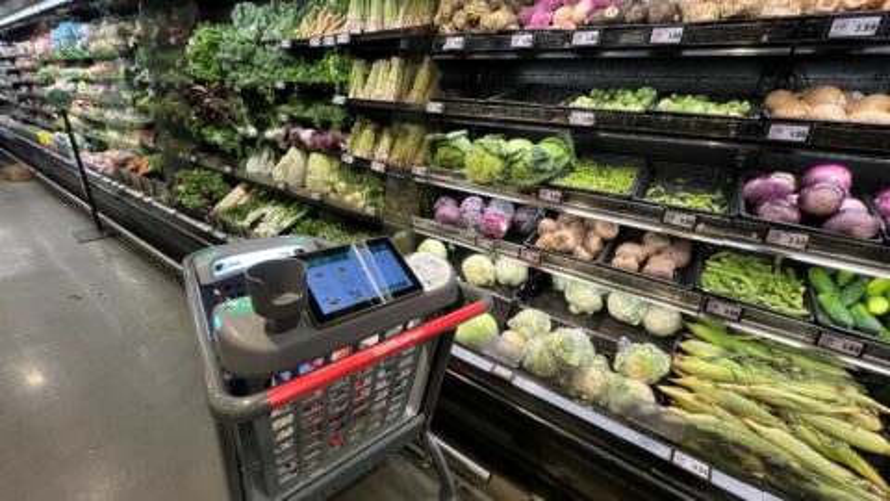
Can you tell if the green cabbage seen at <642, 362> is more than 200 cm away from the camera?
no
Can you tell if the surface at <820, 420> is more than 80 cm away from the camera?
yes
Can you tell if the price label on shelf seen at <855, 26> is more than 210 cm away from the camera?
no
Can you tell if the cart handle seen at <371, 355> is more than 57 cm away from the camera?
yes
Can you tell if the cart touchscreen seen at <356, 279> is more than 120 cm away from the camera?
no
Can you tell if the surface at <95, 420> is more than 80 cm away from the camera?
yes
